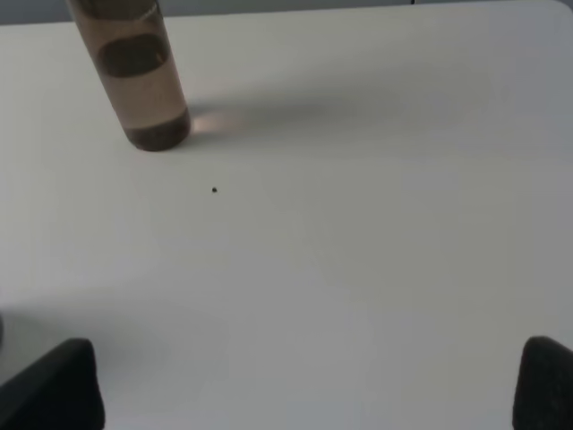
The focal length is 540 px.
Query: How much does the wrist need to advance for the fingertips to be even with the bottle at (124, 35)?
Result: 0.340 meters ahead.
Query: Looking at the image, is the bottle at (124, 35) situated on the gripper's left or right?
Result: I'd say left.
